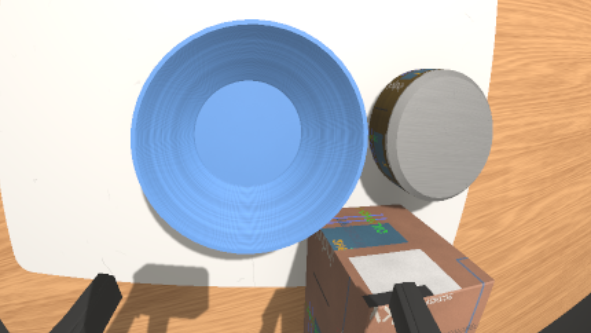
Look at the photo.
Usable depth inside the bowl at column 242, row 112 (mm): 30
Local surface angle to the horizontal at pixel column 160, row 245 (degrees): 0
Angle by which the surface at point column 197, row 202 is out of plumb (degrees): 43
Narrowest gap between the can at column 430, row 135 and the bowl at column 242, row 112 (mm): 17
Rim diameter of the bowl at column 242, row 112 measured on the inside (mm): 117
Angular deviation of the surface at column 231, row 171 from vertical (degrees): 90
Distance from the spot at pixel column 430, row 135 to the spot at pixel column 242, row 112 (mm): 111
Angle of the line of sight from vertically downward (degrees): 19
